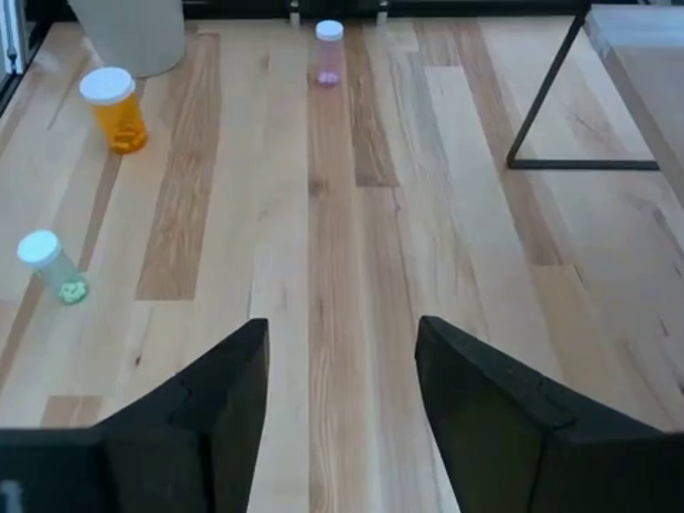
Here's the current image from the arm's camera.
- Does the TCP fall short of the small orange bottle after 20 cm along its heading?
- Yes.
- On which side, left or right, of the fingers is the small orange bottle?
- Left.
